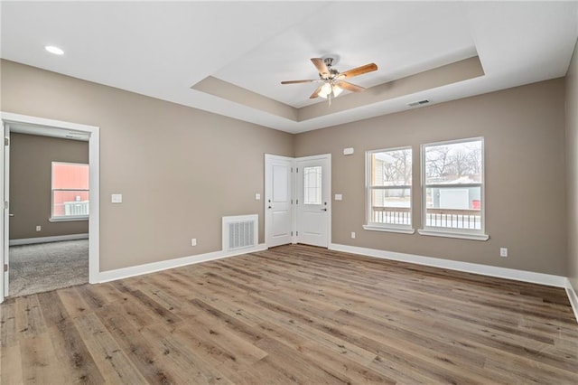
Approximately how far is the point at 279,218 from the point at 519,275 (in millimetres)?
4381

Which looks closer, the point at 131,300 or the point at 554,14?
the point at 554,14

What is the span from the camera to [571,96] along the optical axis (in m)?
3.12

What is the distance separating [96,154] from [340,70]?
368cm

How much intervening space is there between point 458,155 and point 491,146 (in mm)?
472

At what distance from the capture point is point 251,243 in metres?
5.83

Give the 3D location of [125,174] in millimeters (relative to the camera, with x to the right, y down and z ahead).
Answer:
(-2448, -263, 4105)

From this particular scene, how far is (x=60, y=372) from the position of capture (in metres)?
1.92

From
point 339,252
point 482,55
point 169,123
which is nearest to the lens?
point 482,55

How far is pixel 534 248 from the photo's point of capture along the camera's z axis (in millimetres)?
3791

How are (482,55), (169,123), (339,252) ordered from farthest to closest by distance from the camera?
(339,252) → (169,123) → (482,55)

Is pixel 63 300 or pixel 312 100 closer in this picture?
pixel 63 300

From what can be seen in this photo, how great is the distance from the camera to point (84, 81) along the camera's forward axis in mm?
3770

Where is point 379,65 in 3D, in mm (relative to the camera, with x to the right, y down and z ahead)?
(1290, -1803, 3906)

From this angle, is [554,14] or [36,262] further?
[36,262]

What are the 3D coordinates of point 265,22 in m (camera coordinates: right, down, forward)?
(-0.21, -1.55, 2.50)

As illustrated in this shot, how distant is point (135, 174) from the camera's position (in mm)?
4215

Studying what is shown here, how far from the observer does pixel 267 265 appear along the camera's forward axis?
4762 mm

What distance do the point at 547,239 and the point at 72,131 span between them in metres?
6.60

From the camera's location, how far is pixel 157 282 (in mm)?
3842

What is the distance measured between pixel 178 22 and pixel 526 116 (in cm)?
458

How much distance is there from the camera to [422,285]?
3.70 m

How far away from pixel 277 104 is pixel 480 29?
3453mm
